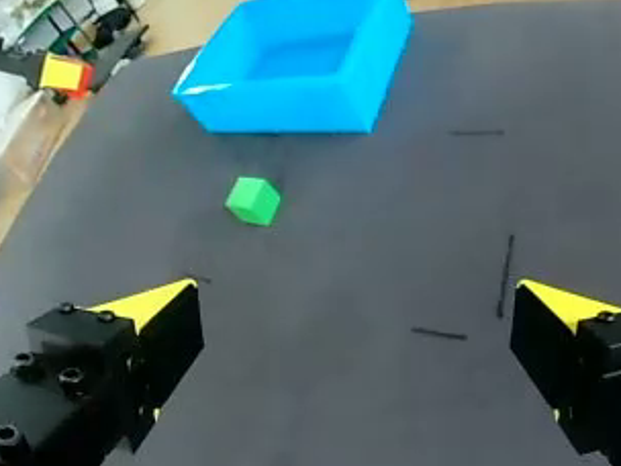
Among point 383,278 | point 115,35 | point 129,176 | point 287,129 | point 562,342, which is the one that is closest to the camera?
point 562,342

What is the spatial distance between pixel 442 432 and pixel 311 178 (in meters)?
0.24

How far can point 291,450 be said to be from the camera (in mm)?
270

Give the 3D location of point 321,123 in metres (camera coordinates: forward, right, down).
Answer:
(0.391, 0.010, -0.101)

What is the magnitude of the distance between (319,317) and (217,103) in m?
0.24

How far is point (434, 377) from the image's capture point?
9.89 inches

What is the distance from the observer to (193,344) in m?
0.12

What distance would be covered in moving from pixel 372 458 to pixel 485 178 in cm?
21.2

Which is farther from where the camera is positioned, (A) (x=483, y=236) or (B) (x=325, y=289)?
(B) (x=325, y=289)

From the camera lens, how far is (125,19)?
10.441 feet

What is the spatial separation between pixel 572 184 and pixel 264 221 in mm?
249

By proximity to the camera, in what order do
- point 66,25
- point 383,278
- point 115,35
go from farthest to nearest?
point 66,25
point 115,35
point 383,278

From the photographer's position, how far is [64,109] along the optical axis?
128.66 inches

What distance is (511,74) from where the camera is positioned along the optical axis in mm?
329

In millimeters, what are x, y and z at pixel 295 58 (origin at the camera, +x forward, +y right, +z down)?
(497, -22, -211)

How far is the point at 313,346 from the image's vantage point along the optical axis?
0.998 feet

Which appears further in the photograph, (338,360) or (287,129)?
(287,129)

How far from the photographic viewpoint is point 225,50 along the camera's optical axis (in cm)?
48.3

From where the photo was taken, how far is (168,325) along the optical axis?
0.10 m

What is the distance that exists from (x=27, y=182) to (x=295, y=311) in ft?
11.47

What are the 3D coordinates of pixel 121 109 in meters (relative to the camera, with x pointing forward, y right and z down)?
(0.678, -0.332, -0.196)

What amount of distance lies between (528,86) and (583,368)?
0.31m

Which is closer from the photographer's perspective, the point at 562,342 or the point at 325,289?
the point at 562,342
